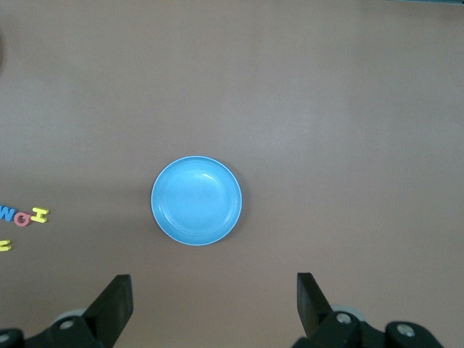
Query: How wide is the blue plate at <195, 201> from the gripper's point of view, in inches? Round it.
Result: 8 inches.
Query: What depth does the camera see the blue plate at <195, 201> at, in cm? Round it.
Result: 63 centimeters.
